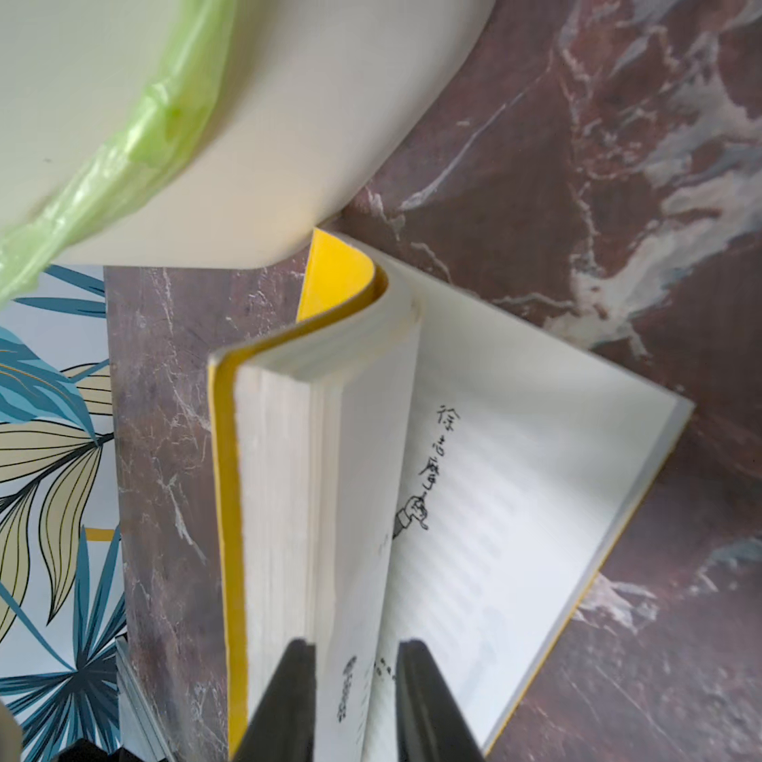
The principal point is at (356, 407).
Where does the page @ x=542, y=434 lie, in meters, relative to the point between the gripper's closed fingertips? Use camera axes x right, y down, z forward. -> (0.055, -0.041, 0.038)
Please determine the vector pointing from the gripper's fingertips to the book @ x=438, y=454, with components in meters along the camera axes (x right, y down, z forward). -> (0.030, -0.033, 0.068)
